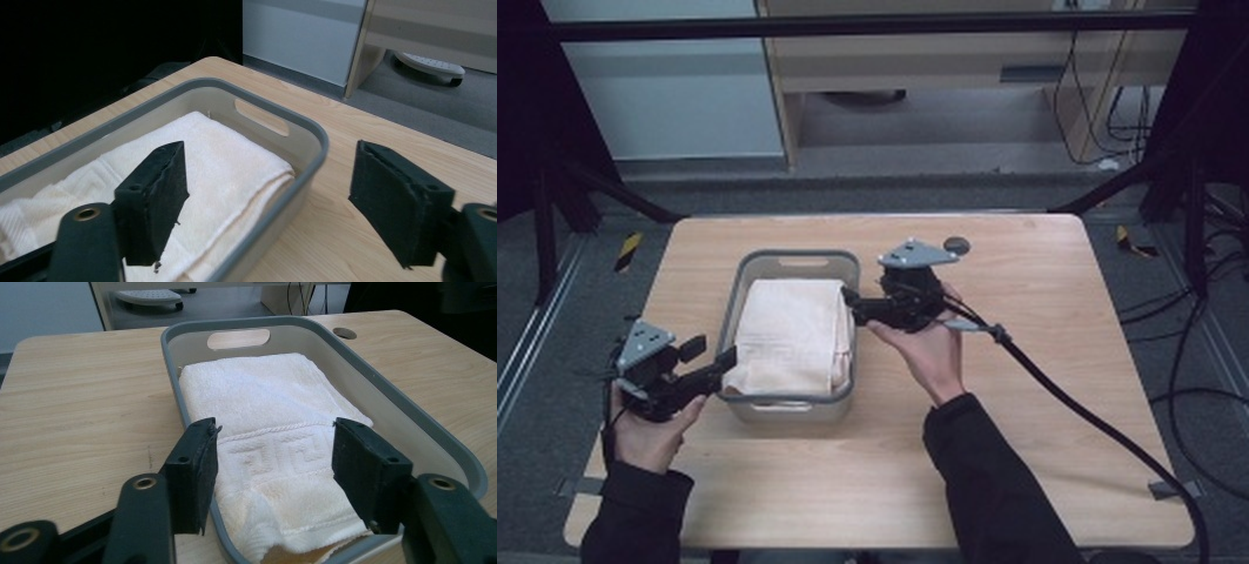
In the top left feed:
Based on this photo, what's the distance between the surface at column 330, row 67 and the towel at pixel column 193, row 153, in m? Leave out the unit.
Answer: 1.30
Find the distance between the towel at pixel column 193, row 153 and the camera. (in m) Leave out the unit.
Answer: 0.26
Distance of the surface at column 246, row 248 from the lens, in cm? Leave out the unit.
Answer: 16
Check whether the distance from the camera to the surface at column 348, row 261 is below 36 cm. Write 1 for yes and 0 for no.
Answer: 1
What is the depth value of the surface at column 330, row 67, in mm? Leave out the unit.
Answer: 1387
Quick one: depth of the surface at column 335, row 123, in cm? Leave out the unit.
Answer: 39
